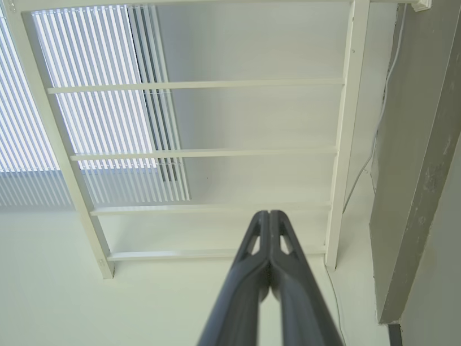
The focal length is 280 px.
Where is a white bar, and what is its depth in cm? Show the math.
Location: (285, 82)
Edges: (47, 90), (342, 80)
Size in the image = sqrt((342 - 47)^2 + (90 - 80)^2) = 295 px
Actual size: about 84.5 cm
Depth = focal length * actual size / size in the image = 280 * 84.5 / 295 = 80.2 cm
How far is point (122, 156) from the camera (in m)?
0.89
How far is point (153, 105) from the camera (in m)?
0.89
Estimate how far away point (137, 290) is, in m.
1.07
